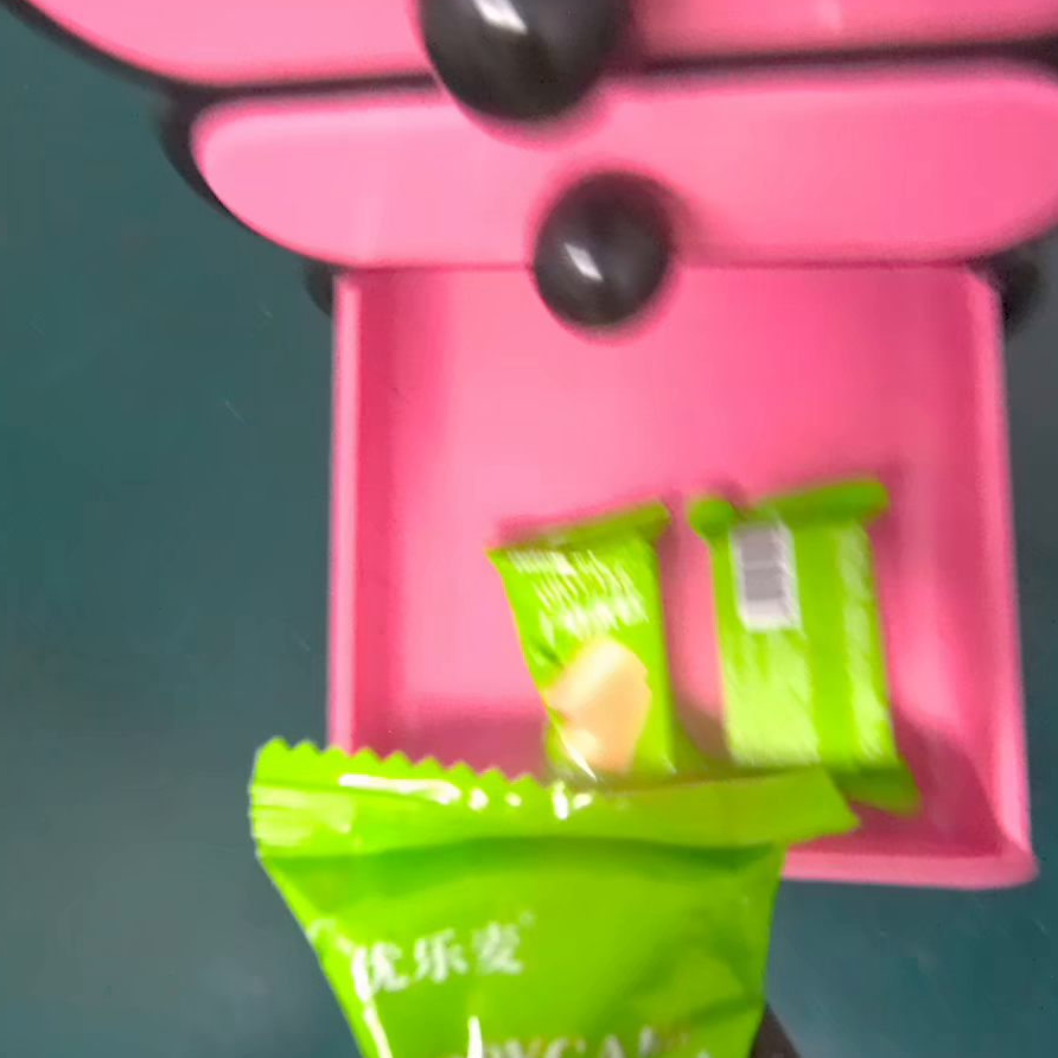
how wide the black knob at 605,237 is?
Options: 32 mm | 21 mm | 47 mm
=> 21 mm
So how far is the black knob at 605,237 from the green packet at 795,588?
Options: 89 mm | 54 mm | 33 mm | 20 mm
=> 89 mm
